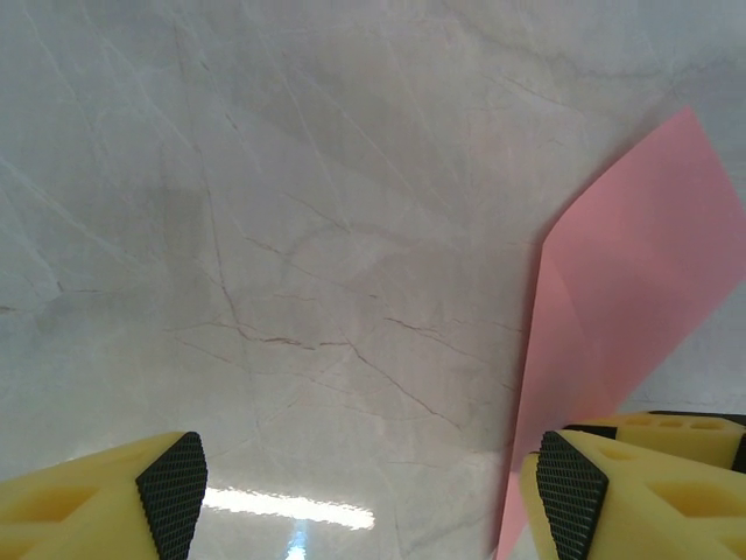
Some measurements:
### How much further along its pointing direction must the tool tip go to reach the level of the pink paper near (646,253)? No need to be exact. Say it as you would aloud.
One hundred twenty-seven millimetres.

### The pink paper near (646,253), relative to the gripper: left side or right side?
Right.

